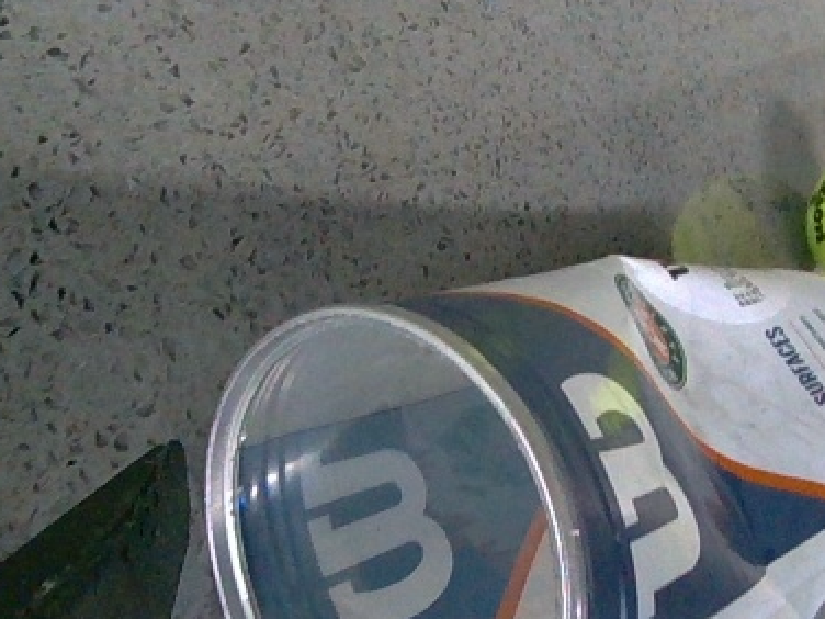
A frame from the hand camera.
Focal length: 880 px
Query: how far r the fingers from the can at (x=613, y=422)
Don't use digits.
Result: Four centimetres.
